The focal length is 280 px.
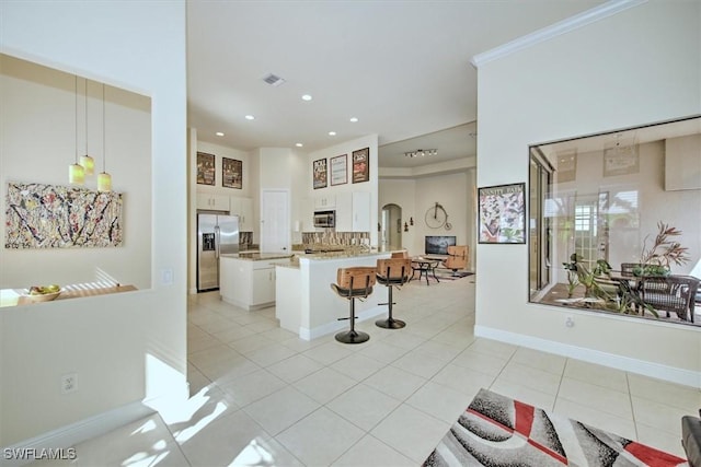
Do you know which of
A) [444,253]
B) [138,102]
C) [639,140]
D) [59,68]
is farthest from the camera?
[444,253]

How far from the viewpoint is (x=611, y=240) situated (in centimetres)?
366

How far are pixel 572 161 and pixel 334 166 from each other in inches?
189

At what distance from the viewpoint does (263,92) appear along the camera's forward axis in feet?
14.2

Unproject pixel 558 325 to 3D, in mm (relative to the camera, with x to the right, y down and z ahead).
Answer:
(2357, 1045, 3145)

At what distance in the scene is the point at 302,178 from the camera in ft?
24.6

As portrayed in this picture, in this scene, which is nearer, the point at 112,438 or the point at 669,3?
the point at 112,438

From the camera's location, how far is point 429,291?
6531 mm

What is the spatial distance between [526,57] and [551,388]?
142 inches

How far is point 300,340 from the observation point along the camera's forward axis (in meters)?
3.56

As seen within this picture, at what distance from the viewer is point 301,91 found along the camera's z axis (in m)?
4.31

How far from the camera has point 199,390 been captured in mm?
2443

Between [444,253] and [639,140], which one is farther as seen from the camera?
[444,253]

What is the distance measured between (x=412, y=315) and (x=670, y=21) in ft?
14.4

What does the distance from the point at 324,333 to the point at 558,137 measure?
3701 millimetres

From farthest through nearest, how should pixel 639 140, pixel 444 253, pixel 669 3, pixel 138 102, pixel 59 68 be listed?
pixel 444 253 > pixel 138 102 > pixel 639 140 > pixel 669 3 > pixel 59 68

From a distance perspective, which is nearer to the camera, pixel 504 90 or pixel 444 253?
pixel 504 90

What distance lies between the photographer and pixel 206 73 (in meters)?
3.82

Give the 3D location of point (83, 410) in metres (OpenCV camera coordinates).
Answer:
(-1.83, 1.21, 1.90)

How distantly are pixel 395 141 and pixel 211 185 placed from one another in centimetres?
463

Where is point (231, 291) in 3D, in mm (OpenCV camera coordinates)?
(-2252, 1100, 5246)

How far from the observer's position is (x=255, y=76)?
3879 mm

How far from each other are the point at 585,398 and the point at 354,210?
16.0 feet
